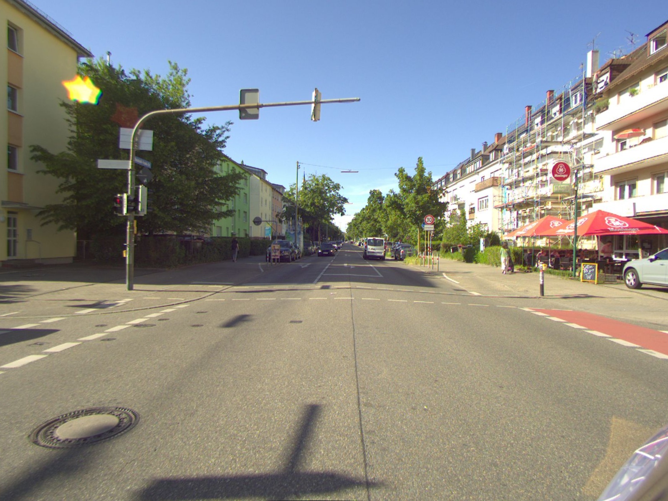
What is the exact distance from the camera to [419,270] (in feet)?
74.8

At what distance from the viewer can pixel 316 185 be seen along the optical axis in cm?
5607

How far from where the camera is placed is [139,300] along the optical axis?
417 inches

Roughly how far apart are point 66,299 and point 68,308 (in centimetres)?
155

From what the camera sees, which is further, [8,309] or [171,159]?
[171,159]

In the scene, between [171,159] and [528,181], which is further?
[528,181]

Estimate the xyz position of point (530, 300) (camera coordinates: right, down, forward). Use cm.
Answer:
(561, 137, 1212)

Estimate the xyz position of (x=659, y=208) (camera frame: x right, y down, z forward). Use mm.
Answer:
(16726, -2091, 22105)

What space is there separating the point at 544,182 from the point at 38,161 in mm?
34675

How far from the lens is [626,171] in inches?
1040

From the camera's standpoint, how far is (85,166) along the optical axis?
17117mm

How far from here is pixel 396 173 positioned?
107 feet

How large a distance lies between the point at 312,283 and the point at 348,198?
45.6 metres

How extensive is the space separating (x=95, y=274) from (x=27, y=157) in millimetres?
8407

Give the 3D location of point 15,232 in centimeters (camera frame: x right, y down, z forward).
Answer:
(-1550, -84, 1949)

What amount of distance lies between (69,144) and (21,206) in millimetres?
3502

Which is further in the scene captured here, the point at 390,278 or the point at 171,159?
the point at 171,159

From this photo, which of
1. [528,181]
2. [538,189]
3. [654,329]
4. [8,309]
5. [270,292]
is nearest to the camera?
[654,329]

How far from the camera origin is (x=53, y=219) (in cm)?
1998

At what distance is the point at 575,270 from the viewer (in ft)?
61.6

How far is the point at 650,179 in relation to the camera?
79.6 ft

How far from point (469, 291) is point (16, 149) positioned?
70.9 ft

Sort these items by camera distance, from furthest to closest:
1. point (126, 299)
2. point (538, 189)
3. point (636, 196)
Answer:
point (538, 189) > point (636, 196) > point (126, 299)
